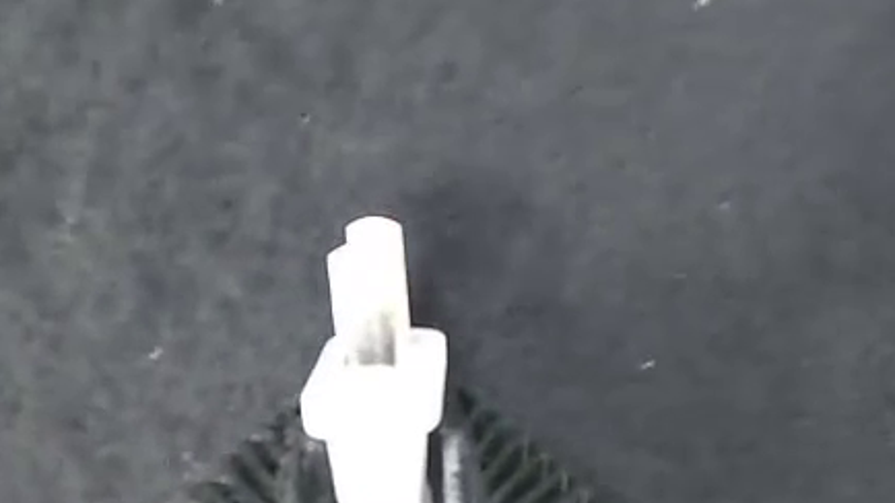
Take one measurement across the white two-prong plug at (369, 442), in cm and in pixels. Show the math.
Actual size ≈ 1.4 cm
Endpoints: (310, 437), (427, 447)
Size in pixels = √((427 - 310)² + (447 - 437)²) = 117 px
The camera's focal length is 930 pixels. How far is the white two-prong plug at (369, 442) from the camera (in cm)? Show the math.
Depth = focal length · actual size / size in pixels = 930 · 1.4 / 117 = 11.1 cm
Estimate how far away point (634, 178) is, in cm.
12.0
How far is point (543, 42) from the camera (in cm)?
11.5
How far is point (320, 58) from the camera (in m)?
0.114
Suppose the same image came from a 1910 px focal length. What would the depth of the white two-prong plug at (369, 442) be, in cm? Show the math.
Depth = focal length · actual size / size in pixels = 1910 · 1.4 / 117 = 22.9 cm
